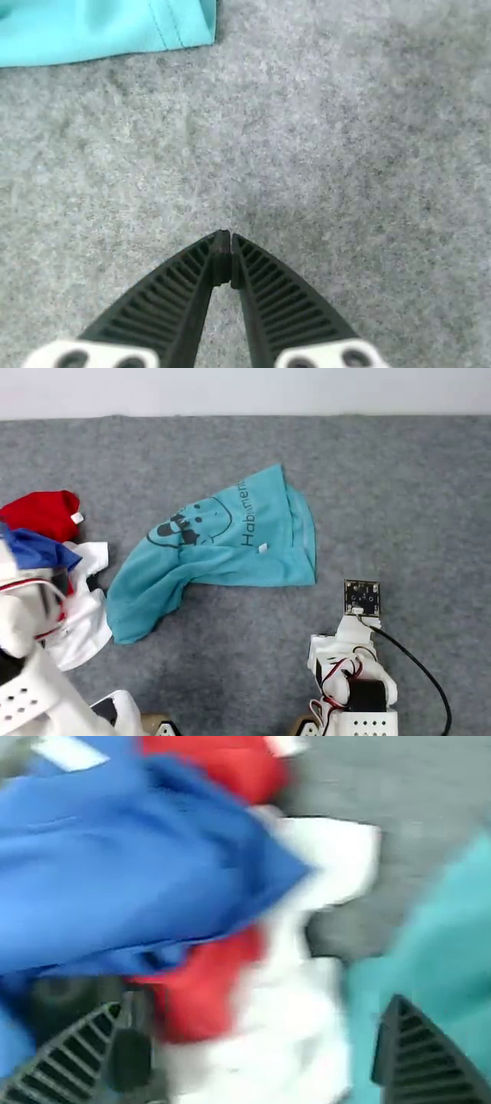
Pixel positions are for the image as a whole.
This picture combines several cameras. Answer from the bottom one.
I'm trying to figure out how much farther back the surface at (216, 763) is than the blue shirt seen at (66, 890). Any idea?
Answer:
Roughly 5.8 cm farther from the camera.
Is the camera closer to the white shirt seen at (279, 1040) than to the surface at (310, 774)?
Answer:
yes
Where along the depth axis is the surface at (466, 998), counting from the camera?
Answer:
Roughly 27.5 cm.
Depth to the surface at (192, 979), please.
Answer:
Close to 25.2 cm.
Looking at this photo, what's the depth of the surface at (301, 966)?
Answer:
Looks like 28.9 cm.
